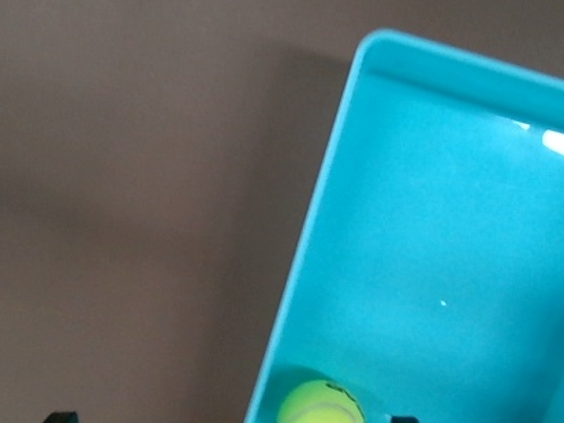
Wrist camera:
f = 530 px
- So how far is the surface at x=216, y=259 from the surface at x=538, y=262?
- 0.236 meters
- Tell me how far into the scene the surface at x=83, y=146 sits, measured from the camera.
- 0.384 meters
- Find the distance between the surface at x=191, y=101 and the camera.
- 0.375 meters
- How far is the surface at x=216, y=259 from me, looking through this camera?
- 0.395 meters
